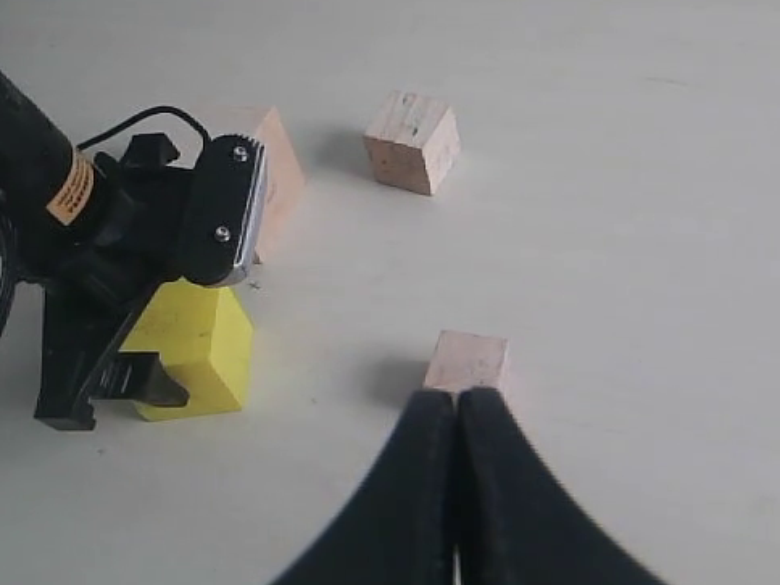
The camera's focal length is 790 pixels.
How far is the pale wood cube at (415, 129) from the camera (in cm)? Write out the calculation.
Real size ≈ 6.7 cm
Edges: (400, 188), (424, 97)
Apparent size = sqrt((424 - 400)^2 + (188 - 97)^2) = 94 px
Depth = focal length * real size / apparent size = 790 * 6.7 / 94 = 56.3 cm
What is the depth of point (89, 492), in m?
0.464
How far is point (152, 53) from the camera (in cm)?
74.0
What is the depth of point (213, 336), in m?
0.449
